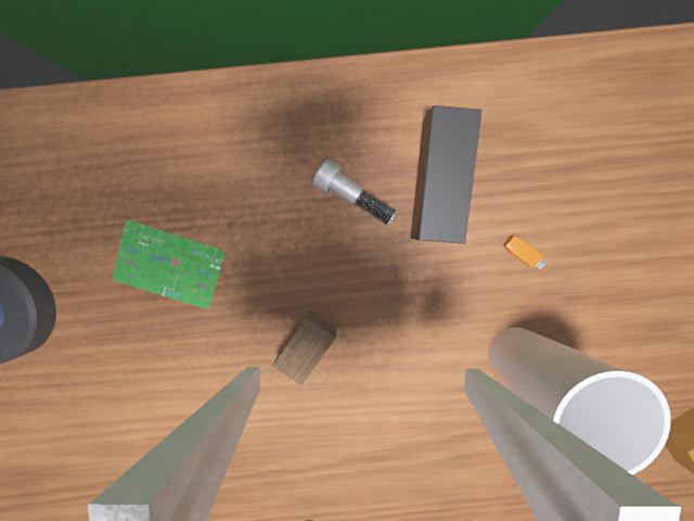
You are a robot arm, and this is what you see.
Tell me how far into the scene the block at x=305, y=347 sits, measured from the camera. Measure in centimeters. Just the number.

24.1

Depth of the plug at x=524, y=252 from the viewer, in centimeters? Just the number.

25.0

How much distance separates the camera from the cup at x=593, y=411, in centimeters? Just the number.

20.9

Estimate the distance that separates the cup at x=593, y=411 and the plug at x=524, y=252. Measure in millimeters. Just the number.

121

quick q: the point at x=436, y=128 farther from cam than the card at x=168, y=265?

no

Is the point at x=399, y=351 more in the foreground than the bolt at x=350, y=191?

no

